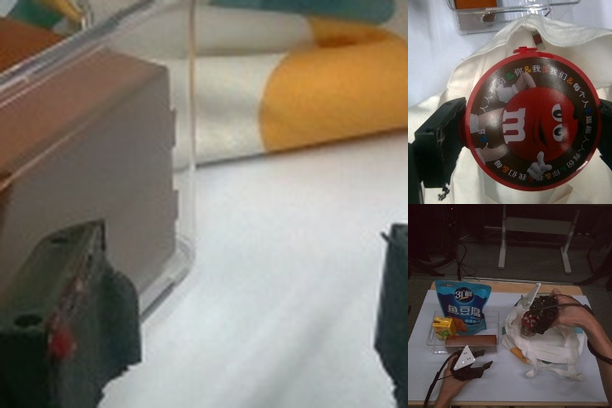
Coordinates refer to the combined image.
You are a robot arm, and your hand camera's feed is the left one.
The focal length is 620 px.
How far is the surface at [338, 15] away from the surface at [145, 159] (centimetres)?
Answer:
10.7 centimetres
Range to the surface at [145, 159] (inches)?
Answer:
5.1 inches
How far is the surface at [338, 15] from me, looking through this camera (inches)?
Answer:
8.1 inches
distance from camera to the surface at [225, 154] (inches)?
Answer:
7.8 inches
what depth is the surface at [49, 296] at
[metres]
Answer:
0.068 metres
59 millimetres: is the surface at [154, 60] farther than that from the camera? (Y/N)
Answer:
Y
